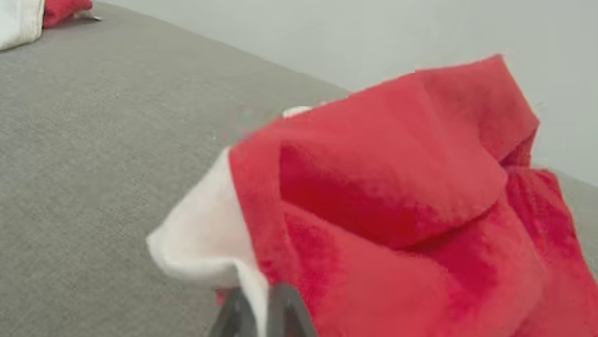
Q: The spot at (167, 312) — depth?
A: 21.7 cm.
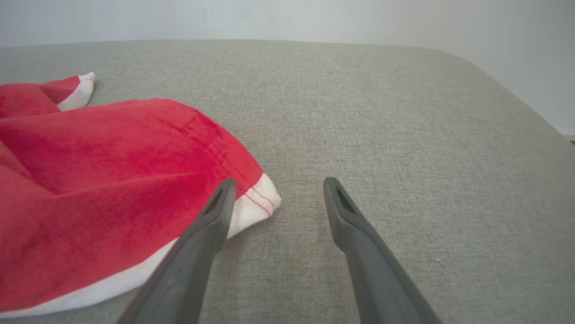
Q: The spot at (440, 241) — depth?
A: 12.5 cm.
